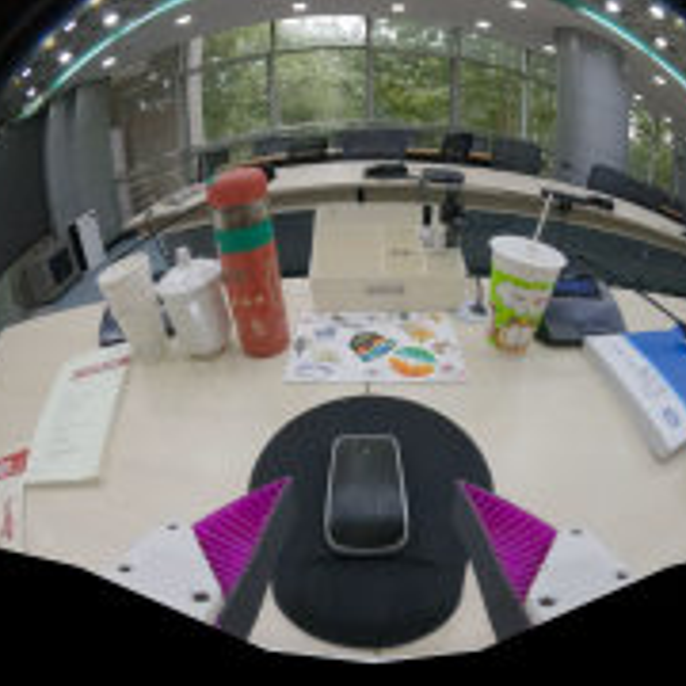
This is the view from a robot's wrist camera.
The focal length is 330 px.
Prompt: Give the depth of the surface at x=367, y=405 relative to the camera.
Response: 33.6 centimeters.

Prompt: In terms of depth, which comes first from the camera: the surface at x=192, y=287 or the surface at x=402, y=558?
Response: The surface at x=402, y=558.

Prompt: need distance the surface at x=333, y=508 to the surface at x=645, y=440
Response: 35.4 centimeters.

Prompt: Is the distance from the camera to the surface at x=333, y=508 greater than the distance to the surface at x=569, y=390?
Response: Nope.

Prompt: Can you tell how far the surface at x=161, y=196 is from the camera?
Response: 435.9 centimeters.

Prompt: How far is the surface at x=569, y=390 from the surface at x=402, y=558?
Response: 28.2 centimeters.

